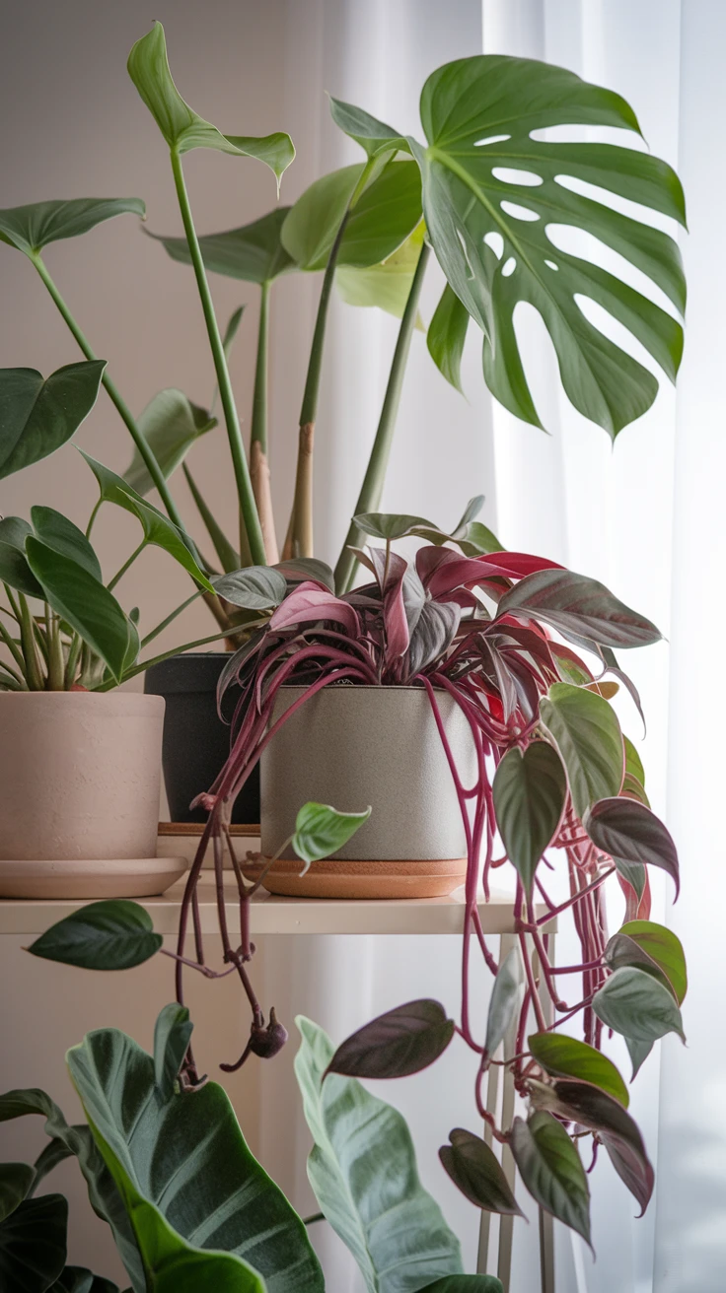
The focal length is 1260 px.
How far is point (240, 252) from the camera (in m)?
1.377
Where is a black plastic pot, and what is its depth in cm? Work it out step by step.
Position in the image: (197, 734)
Opposite edges: (179, 655), (233, 823)
Apparent size = √((233 - 179)² + (823 - 655)²) = 176 px
Actual size ≈ 15.3 cm
Distance from the camera = focal length · actual size / apparent size = 1260 · 15.3 / 176 = 109.5 cm
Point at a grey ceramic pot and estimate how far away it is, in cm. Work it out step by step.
Position in the image: (370, 774)
Opposite edges: (280, 693), (461, 877)
Apparent size = √((461 - 280)² + (877 - 693)²) = 258 px
Actual size ≈ 17.5 cm
Distance from the camera = focal length · actual size / apparent size = 1260 · 17.5 / 258 = 85.5 cm
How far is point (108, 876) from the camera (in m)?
0.861
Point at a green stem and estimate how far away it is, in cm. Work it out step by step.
Position in the image: (221, 377)
Opposite edges: (175, 153), (260, 564)
Apparent size = √((260 - 175)² + (564 - 153)²) = 420 px
Actual size ≈ 36.1 cm
Distance from the camera = focal length · actual size / apparent size = 1260 · 36.1 / 420 = 108.3 cm
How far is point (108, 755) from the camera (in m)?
0.885
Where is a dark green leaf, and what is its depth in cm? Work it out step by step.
Position in the image: (528, 804)
Opposite edges: (526, 892), (534, 741)
Apparent size = √((534 - 526)² + (892 - 741)²) = 151 px
Actual size ≈ 8.8 cm
Distance from the camera = focal length · actual size / apparent size = 1260 · 8.8 / 151 = 73.4 cm
